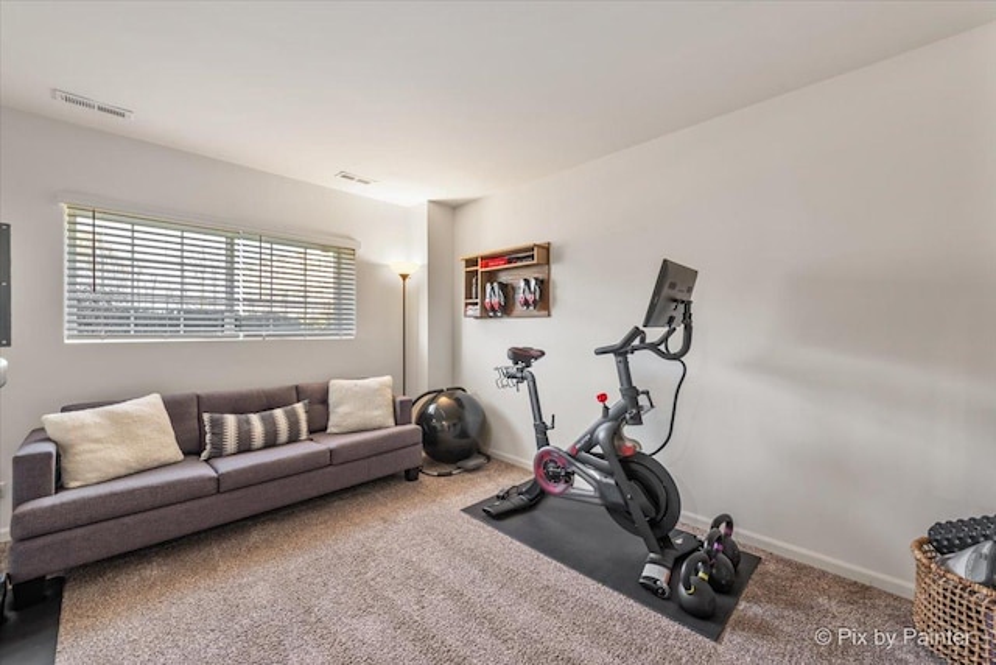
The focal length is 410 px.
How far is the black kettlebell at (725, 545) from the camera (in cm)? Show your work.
Endpoints: (723, 513), (737, 570)
Physical size ≈ 31.3 cm
Size in the image = sqrt((737 - 723)^2 + (570 - 513)^2) = 59 px
Distance from the camera = focal length * physical size / size in the image = 410 * 31.3 / 59 = 217.5 cm
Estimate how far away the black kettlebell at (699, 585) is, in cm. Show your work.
Endpoints: (694, 552), (705, 619)
Physical size ≈ 30.9 cm
Size in the image = sqrt((705 - 694)^2 + (619 - 552)^2) = 68 px
Distance from the camera = focal length * physical size / size in the image = 410 * 30.9 / 68 = 186.3 cm
